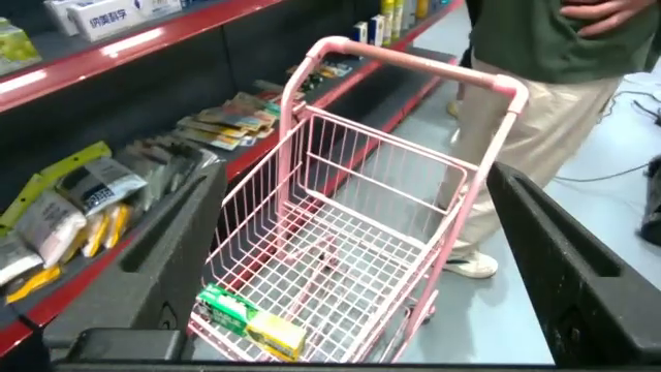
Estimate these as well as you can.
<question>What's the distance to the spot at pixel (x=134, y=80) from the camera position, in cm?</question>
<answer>About 101.7 cm</answer>
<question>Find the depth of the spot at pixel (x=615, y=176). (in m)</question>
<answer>About 1.562 m</answer>
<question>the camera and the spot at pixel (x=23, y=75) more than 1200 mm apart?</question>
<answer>No</answer>
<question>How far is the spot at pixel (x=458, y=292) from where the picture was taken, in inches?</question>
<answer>About 48.8 in</answer>
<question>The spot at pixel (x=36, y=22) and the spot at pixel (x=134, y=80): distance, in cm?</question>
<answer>About 25.5 cm</answer>
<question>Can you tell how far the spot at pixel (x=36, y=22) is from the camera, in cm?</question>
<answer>About 78.7 cm</answer>
